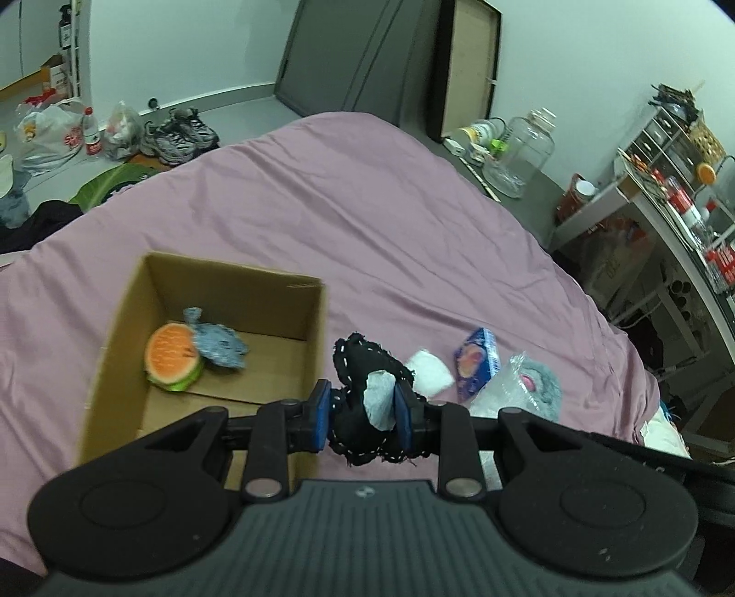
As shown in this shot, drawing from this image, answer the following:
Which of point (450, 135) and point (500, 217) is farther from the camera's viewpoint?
point (450, 135)

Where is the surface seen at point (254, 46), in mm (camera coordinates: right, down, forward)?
(-486, -1153, 1126)

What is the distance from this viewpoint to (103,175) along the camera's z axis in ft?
2.833

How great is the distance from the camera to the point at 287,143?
0.499m

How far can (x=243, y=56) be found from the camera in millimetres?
1134

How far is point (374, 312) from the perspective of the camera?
37.5cm

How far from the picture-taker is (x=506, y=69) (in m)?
0.814

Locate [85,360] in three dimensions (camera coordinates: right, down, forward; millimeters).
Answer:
(-268, 51, 245)

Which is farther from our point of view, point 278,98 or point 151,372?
point 278,98

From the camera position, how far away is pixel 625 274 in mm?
743

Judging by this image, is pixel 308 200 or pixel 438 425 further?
pixel 308 200

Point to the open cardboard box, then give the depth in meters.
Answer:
(120, 322), 0.203 meters

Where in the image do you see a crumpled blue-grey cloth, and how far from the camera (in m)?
[216,342], 0.267 m

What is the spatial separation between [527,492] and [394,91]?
1.344m

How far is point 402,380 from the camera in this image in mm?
144

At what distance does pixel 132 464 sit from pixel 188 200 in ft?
1.302

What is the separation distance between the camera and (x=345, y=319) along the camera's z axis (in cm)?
35.8

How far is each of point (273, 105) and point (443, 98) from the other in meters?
1.073

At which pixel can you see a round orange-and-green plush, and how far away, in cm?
(172,356), 25.1 cm

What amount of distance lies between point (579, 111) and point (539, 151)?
1.214 feet
